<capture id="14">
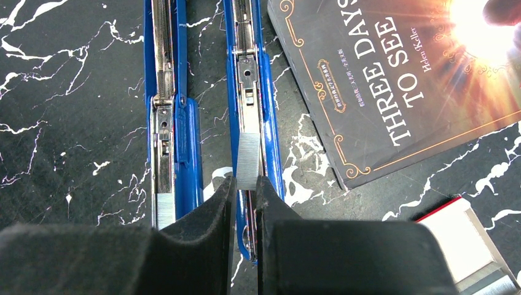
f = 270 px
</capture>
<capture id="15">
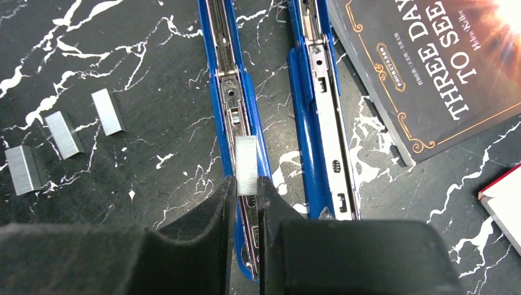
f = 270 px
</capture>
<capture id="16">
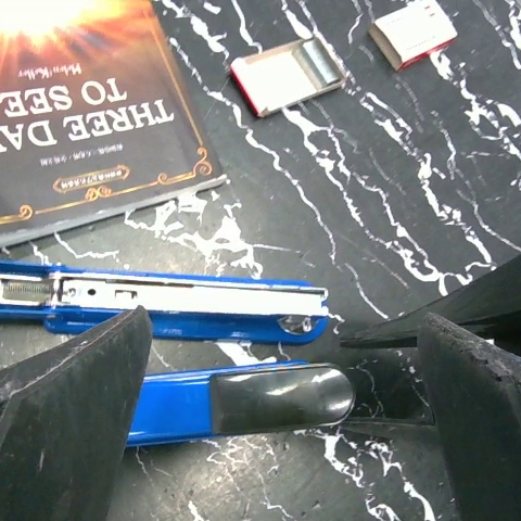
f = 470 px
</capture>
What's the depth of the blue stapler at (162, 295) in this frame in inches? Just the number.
9.1
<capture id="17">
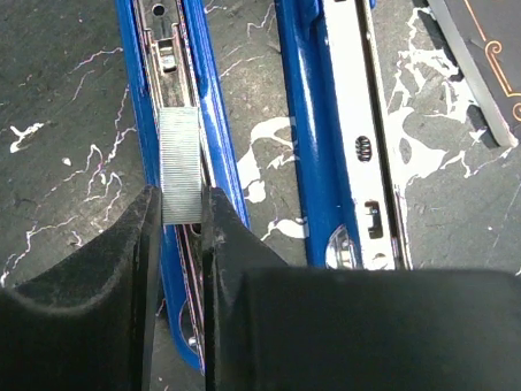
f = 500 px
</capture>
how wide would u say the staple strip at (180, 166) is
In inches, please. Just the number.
0.5
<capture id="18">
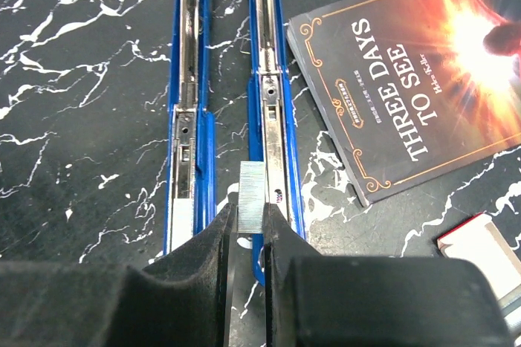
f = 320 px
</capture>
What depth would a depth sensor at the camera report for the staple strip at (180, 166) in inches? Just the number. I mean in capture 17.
6.0
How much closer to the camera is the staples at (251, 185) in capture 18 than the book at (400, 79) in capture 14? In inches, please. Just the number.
1.4
